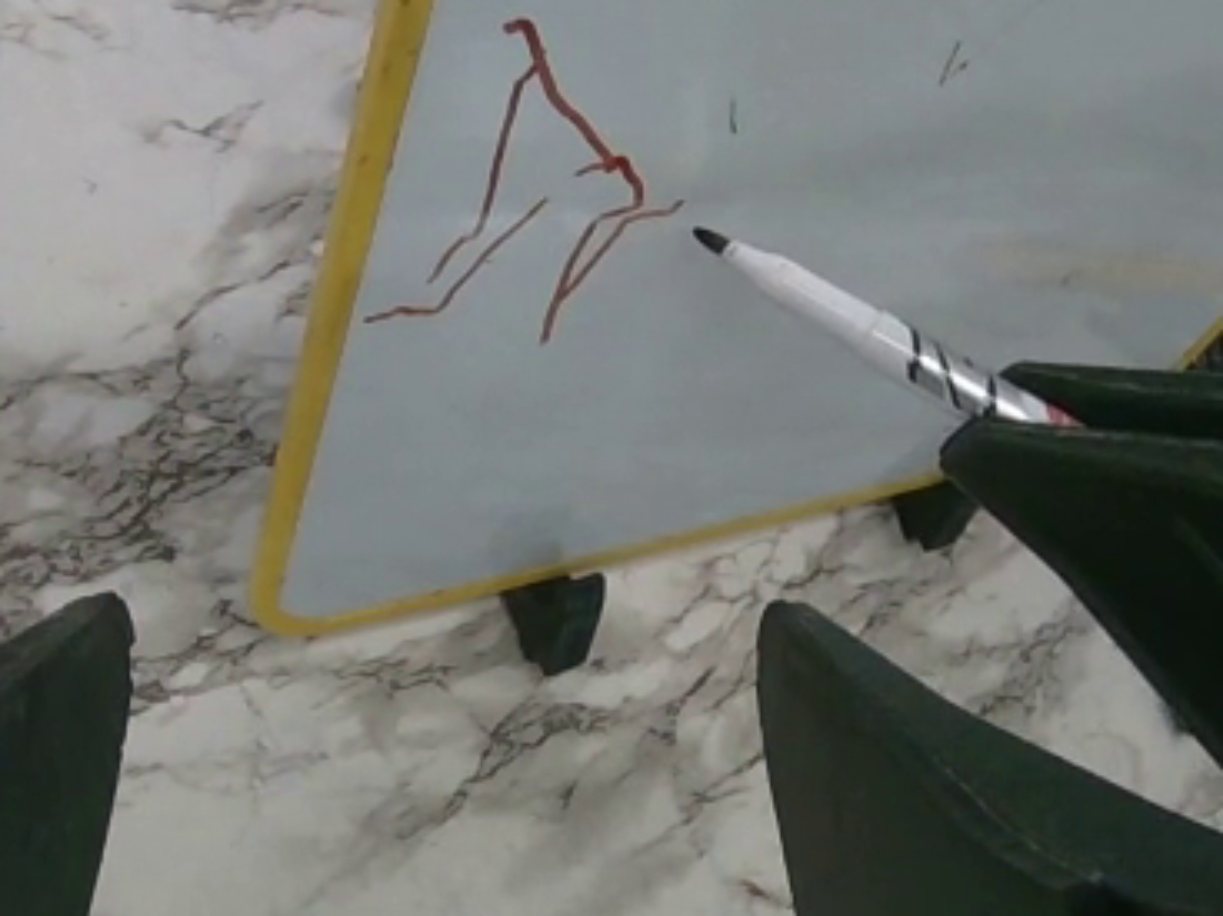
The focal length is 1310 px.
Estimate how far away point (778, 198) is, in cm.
24.6
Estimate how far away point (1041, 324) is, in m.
0.338
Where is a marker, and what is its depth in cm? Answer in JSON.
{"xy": [894, 348], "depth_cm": 22.4}
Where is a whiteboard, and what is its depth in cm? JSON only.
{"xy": [1028, 34], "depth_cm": 23.6}
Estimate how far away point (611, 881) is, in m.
0.345
